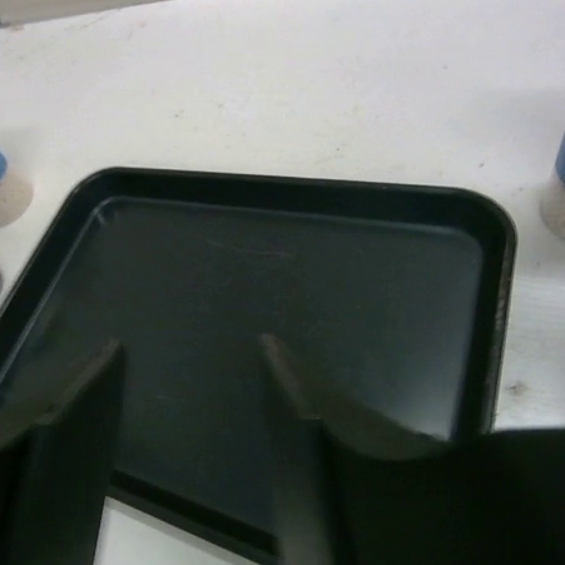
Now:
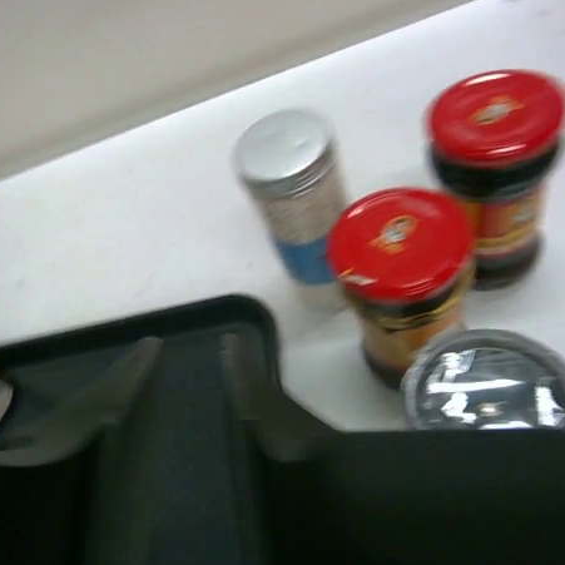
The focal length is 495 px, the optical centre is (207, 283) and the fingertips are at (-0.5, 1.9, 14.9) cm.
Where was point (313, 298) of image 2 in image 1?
out of view
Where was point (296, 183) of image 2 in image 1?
out of view
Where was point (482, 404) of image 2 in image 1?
out of view
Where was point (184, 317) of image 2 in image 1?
[386, 201]
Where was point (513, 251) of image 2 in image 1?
out of view
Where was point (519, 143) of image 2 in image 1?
out of view
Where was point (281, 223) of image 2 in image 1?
out of view
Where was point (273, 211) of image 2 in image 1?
out of view
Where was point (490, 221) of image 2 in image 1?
out of view
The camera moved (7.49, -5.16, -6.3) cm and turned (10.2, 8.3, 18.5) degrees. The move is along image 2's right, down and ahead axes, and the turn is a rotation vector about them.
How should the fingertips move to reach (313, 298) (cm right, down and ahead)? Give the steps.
Same point in image 1: out of view, so can't triangulate
Depth ~ 37.0 cm
Right of the camera = (x - centre x) * depth / focal length = (313 - 207) * 37.0 / 495 = 7.9 cm
Down from the camera = (y - centre y) * depth / focal length = (298 - 283) * 37.0 / 495 = 1.1 cm
Offset = (right, down, depth) - fingertips = (7.9, 1.1, 37.0) - (-0.5, 1.9, 14.9) = (8.4, -0.8, 22.1) cm
Between the fingers? no
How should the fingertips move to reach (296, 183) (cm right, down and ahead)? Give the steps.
Same point in image 1: out of view, so can't triangulate
Depth ~ 27.1 cm
Right of the camera = (x - centre x) * depth / focal length = (296 - 207) * 27.1 / 495 = 4.9 cm
Down from the camera = (y - centre y) * depth / focal length = (183 - 283) * 27.1 / 495 = -5.5 cm
Offset = (right, down, depth) - fingertips = (4.9, -5.5, 27.1) - (-0.5, 1.9, 14.9) = (5.4, -7.4, 12.2) cm
Between the fingers? no
